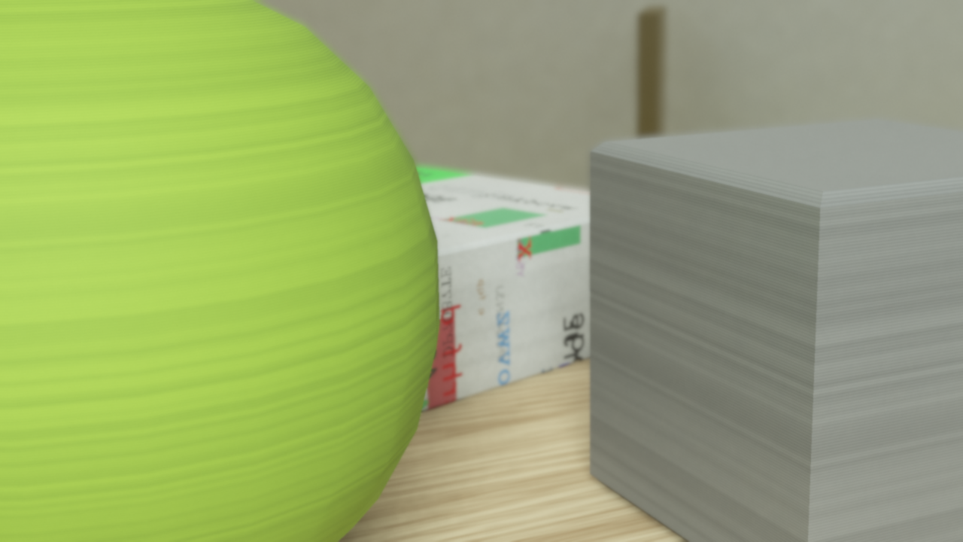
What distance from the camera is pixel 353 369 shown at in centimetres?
13.3

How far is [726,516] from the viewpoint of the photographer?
0.164m

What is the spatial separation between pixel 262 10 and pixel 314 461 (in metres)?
0.048

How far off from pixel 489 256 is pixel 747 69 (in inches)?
145.13

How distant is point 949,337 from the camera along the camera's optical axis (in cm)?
15.2

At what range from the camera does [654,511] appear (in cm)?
18.0

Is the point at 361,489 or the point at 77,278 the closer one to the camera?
the point at 77,278

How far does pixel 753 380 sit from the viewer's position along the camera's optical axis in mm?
156

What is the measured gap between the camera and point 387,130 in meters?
0.148

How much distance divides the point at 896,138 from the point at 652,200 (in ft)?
0.118

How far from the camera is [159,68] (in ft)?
0.414

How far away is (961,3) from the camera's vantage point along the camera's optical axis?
3597mm

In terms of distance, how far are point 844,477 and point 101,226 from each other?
0.084 metres

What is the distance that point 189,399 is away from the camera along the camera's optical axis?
121mm

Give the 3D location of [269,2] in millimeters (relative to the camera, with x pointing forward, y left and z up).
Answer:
(4189, 647, 819)

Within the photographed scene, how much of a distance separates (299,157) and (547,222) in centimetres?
11.9

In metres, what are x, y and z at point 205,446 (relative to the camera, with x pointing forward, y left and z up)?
(0.123, 0.025, -0.016)

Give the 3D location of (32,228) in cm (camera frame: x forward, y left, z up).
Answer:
(11.6, 3.8, 0.4)

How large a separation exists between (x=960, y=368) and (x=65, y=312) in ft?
0.318

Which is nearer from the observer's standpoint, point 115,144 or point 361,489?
point 115,144
